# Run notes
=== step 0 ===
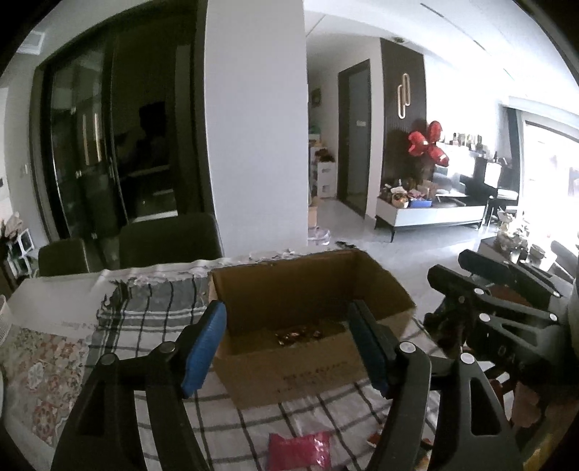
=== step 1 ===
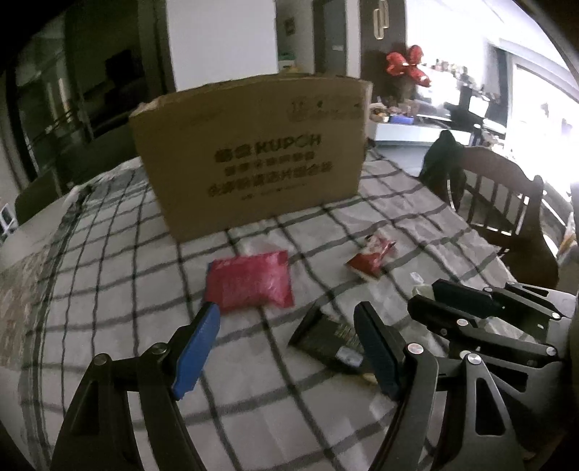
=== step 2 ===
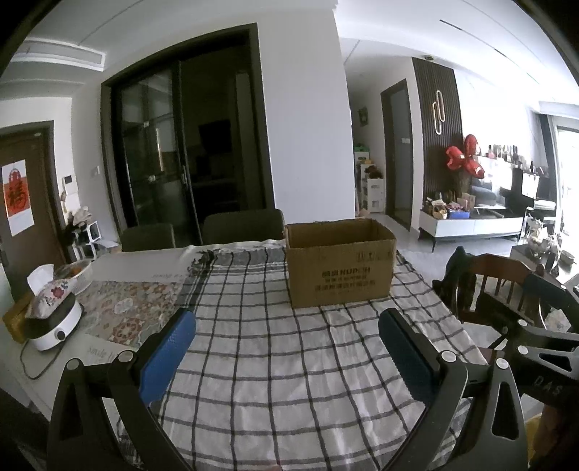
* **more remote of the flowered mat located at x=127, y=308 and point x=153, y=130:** Point x=153, y=130.
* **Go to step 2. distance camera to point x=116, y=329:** 425 millimetres.
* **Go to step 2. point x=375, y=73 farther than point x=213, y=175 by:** 729 millimetres.
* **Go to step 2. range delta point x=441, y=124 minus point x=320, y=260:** 1426 millimetres.
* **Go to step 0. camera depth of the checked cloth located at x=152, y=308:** 424 millimetres.
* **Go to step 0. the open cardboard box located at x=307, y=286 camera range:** 343 millimetres.
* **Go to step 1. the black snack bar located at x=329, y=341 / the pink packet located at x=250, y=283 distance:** 74 millimetres.
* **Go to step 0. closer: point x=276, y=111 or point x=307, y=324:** Point x=307, y=324.
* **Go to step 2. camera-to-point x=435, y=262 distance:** 1925 millimetres.
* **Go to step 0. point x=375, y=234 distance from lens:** 2352 millimetres.
